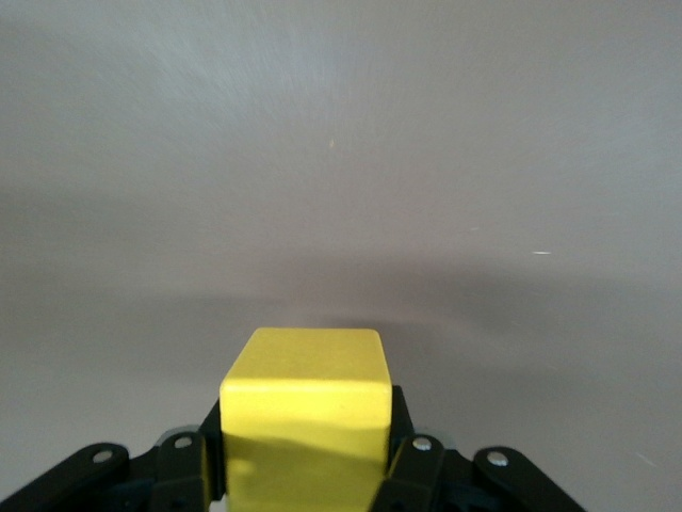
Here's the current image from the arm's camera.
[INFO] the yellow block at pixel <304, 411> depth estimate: 12.9 cm.
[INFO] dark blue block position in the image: No dark blue block in this image.
